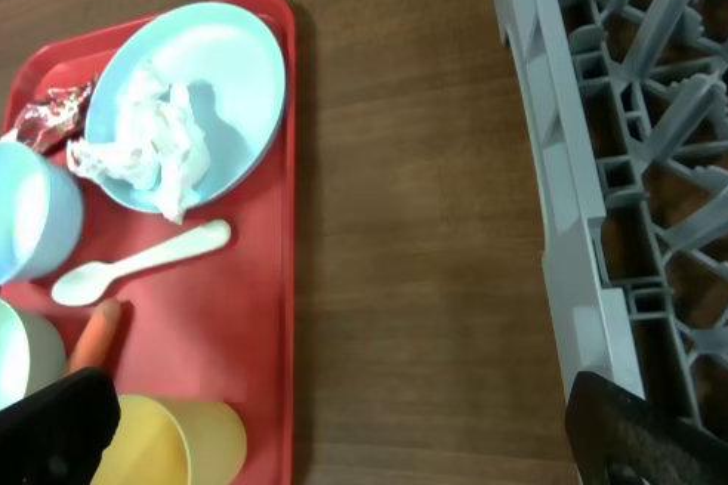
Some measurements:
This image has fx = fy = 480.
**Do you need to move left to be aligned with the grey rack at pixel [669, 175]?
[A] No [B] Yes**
A

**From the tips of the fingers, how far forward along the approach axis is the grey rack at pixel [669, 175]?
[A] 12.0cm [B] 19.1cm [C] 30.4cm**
B

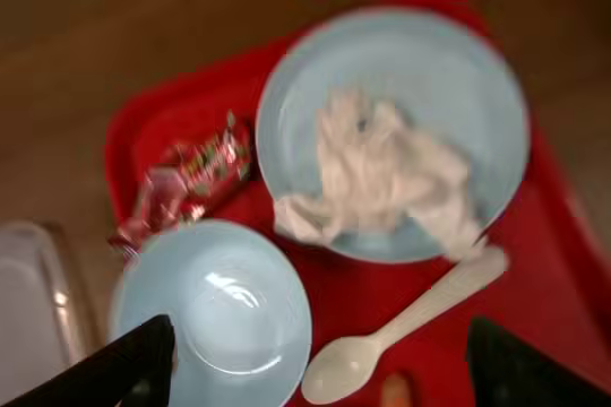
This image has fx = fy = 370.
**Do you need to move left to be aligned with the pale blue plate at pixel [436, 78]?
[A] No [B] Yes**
A

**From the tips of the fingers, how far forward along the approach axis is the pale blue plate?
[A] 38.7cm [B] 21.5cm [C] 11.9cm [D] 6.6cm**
B

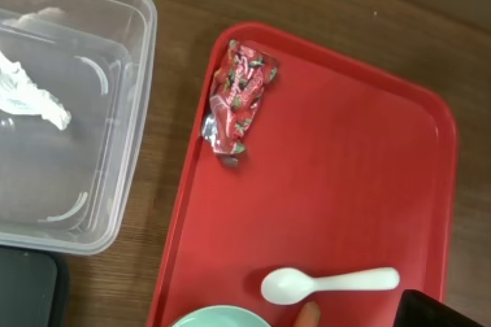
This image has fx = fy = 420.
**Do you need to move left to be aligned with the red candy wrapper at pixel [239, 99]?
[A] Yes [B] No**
B

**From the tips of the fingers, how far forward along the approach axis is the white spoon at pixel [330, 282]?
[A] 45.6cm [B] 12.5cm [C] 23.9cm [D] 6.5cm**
C

